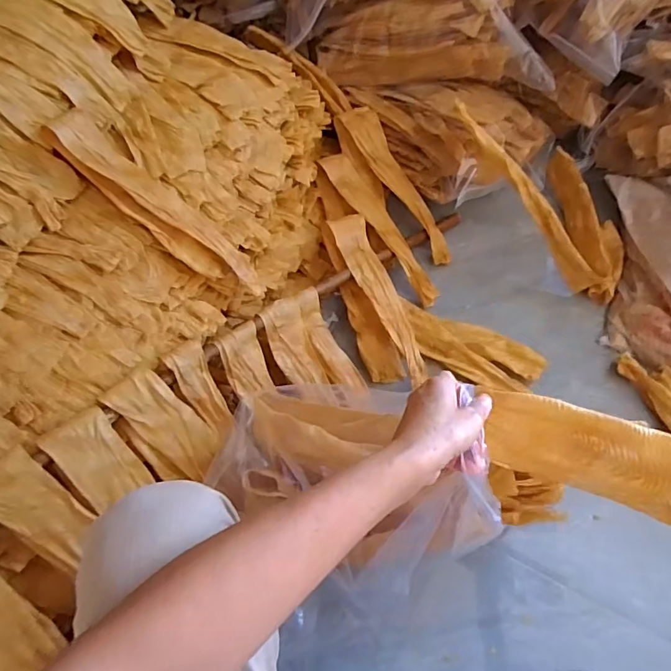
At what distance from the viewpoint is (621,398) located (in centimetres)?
80.6

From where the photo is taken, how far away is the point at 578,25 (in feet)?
2.735

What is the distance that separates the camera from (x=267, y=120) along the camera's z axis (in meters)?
0.828

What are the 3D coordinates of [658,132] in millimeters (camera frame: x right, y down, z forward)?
(586, -369, 889)

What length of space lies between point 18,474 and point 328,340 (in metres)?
0.448

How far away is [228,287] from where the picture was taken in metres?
0.753

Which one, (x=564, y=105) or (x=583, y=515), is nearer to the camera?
(x=583, y=515)

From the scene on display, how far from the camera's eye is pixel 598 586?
708mm

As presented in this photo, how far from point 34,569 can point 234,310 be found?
435 mm

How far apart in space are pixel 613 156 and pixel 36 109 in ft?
3.253

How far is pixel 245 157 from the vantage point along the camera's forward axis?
2.611ft

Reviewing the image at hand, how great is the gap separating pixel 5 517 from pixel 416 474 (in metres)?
0.492

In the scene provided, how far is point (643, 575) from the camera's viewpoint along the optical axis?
28.03 inches

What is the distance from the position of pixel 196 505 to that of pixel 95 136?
56.2 centimetres

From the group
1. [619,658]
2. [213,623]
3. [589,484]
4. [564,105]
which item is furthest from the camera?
[564,105]

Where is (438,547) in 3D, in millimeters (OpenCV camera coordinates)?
(107, 220, 509)

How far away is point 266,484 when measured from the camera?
607 millimetres

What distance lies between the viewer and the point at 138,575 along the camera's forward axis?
30.7 cm

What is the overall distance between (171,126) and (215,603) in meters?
0.682

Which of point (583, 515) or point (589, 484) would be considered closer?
point (589, 484)

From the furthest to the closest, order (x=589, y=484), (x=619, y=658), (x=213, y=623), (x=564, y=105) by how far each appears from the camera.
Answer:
(x=564, y=105), (x=619, y=658), (x=589, y=484), (x=213, y=623)

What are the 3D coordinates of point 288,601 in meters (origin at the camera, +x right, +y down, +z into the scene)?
(-0.029, 0.163, 0.301)

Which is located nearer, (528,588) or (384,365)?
(528,588)
